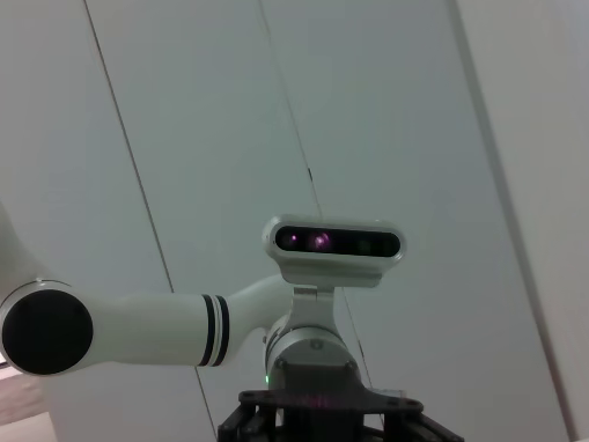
point 534,214 camera depth - 1.27m
point 7,138 camera depth - 1.62m
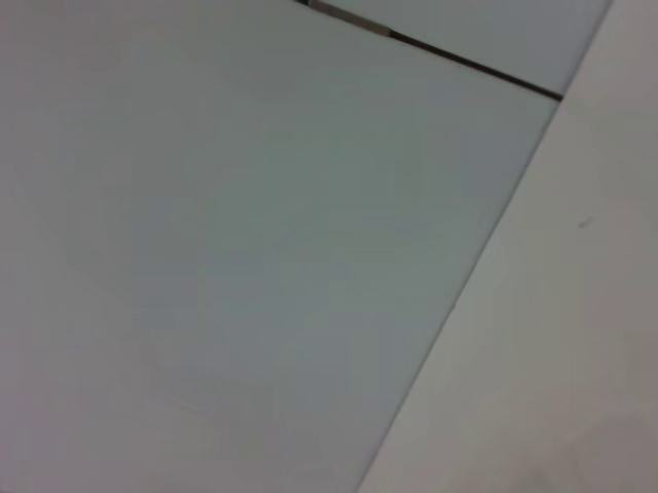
point 402,433 camera depth - 0.44m
point 223,69 camera depth - 0.35m
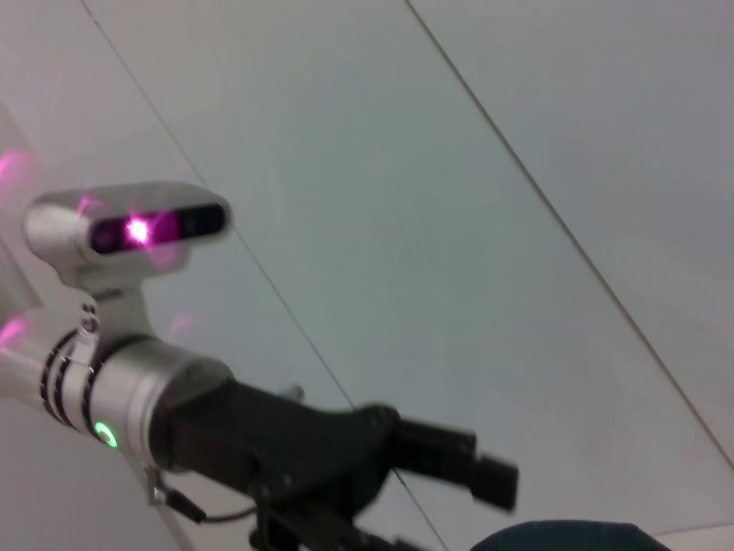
point 31,475 camera depth - 1.36m
point 517,396 camera depth - 0.60m
